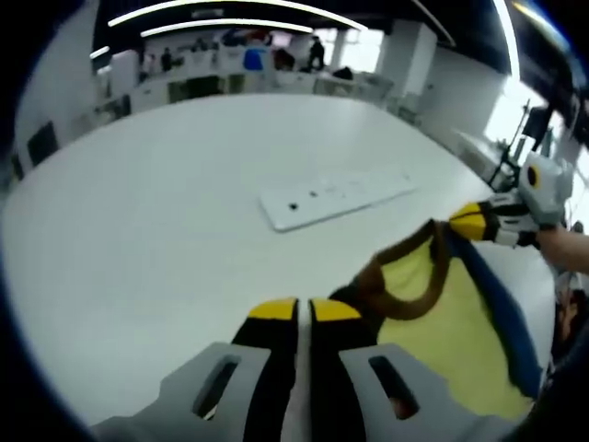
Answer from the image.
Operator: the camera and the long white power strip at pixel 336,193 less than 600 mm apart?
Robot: Yes
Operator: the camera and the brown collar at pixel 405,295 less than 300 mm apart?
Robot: Yes
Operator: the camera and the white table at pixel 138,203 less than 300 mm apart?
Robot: Yes
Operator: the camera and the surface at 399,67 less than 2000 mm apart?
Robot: No
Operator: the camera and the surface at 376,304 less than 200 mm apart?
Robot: Yes
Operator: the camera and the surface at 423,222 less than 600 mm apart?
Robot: Yes
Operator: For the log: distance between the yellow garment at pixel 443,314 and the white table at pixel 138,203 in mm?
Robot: 358 mm
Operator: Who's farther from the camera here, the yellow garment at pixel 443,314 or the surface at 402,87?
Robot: The surface at 402,87
